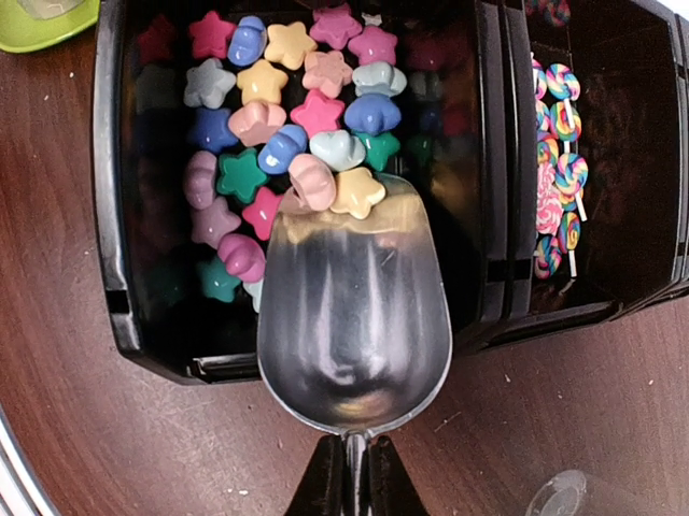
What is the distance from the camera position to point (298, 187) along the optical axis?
0.138 m

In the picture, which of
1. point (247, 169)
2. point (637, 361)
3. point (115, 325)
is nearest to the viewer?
point (115, 325)

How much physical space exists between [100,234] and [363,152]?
103mm

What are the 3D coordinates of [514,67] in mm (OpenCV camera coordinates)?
(51, -58, 95)

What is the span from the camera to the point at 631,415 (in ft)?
0.684

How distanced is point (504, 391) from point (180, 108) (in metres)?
0.221

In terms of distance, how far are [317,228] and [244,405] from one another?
0.099 meters

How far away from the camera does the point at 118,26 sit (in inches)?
2.98

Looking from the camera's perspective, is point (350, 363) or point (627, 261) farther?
point (627, 261)

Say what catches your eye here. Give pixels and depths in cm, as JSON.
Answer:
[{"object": "bright star-like candies", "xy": [322, 112], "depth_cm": 14.5}, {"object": "metal scoop", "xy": [355, 312], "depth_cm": 11.6}]

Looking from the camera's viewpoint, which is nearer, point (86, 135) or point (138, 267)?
point (138, 267)

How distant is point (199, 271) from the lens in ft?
0.492

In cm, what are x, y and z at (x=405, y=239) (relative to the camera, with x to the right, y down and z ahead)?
(1.9, -0.6, 12.8)

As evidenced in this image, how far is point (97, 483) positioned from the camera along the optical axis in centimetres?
14.3

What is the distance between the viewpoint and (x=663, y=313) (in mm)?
226

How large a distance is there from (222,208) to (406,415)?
107 mm

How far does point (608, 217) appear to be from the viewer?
0.176m

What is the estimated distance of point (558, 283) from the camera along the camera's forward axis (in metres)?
0.188
